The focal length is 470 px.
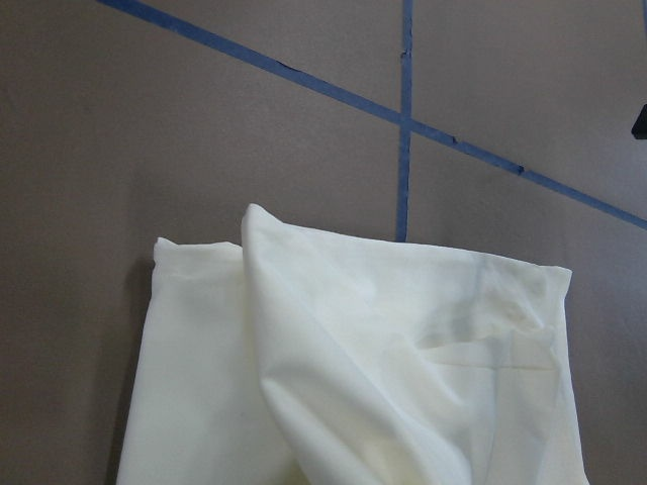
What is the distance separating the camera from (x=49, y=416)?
0.194 metres

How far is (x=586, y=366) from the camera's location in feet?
1.282

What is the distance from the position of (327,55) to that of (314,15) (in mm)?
29

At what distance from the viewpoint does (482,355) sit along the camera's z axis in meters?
0.319

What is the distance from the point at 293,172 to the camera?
0.282 metres

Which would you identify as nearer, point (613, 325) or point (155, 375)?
point (155, 375)

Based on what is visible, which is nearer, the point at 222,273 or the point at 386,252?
the point at 222,273

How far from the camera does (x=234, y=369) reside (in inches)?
8.91

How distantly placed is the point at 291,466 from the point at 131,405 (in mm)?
81

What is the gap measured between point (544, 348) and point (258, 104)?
0.269m

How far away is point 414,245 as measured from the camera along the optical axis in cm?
30.5

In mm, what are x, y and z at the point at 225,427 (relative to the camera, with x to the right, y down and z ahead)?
(-46, 85, 220)

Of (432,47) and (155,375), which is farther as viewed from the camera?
(432,47)

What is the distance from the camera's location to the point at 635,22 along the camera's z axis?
0.604 m

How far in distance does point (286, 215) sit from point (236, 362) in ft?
0.292

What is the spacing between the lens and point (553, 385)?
1.141ft

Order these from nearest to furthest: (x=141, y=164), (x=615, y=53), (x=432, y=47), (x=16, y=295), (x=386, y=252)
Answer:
(x=16, y=295) → (x=141, y=164) → (x=386, y=252) → (x=432, y=47) → (x=615, y=53)

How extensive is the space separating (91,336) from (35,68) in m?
0.130

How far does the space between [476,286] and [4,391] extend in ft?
0.903

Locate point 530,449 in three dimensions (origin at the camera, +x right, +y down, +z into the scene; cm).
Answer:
(14.2, 14.1, 32.4)

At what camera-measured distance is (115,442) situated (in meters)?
0.204

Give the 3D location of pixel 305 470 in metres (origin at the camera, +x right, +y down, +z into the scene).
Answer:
(-0.009, 0.106, 0.221)

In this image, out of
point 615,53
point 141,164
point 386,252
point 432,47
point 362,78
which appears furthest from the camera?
point 615,53
